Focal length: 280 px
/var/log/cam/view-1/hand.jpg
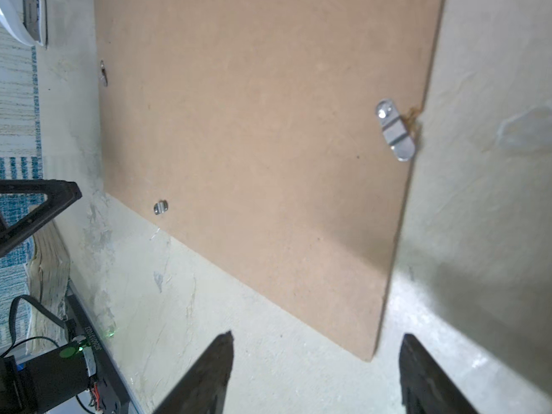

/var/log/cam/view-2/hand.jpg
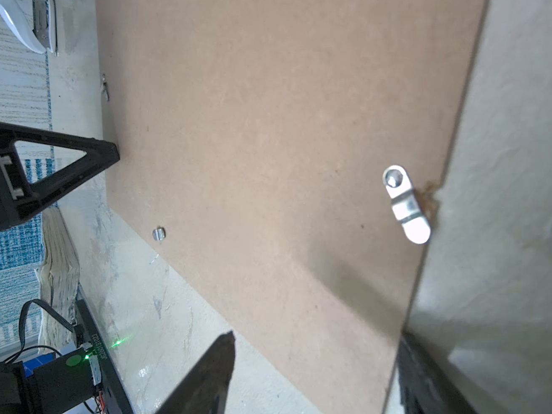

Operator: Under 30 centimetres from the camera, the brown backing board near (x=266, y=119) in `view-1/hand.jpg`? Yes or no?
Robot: yes
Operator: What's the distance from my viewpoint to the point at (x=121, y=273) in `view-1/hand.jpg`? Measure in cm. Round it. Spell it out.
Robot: thirty-three centimetres
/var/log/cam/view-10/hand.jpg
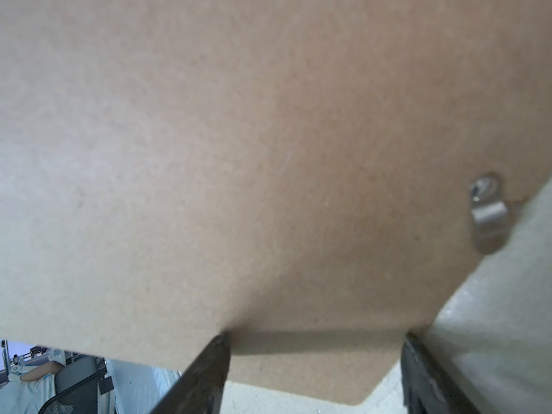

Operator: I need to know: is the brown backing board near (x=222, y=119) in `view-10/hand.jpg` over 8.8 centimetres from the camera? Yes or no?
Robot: no
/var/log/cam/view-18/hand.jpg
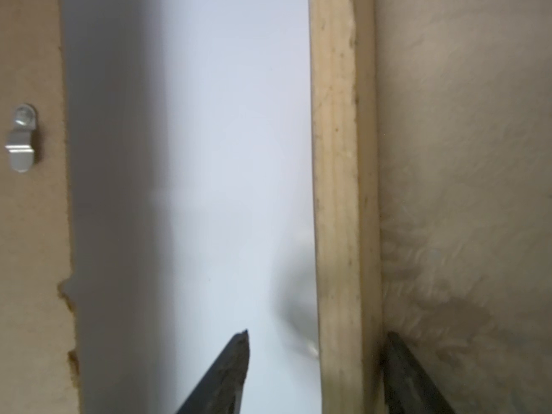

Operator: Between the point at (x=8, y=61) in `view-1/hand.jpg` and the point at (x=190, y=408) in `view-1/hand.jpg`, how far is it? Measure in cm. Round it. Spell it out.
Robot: sixty-three centimetres
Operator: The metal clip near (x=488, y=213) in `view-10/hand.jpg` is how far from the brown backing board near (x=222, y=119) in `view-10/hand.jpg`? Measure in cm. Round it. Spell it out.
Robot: seven centimetres
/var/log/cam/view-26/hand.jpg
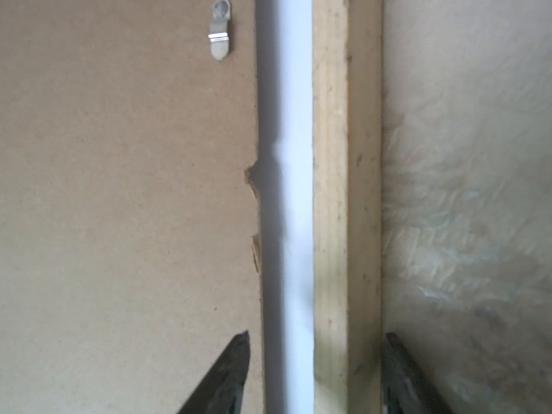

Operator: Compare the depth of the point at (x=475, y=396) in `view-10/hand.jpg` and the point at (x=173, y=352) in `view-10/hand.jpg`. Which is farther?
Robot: the point at (x=173, y=352) in `view-10/hand.jpg`
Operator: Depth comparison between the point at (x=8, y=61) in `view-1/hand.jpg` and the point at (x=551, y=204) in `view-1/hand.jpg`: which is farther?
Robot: the point at (x=8, y=61) in `view-1/hand.jpg`
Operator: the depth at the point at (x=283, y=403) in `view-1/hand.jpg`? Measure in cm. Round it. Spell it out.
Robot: seventeen centimetres
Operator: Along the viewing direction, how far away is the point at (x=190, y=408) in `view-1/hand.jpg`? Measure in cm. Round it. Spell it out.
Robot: seven centimetres
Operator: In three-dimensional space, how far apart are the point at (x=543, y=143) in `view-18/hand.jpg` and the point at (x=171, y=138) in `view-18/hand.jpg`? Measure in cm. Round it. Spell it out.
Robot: fifteen centimetres
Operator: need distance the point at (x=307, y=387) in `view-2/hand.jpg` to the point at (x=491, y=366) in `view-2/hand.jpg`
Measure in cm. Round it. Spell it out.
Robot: eight centimetres
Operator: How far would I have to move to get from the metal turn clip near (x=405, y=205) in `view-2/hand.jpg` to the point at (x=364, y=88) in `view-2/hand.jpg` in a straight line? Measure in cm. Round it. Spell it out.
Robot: four centimetres
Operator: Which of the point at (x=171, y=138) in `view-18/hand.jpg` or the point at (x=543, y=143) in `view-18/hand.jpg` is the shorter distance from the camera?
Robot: the point at (x=543, y=143) in `view-18/hand.jpg`
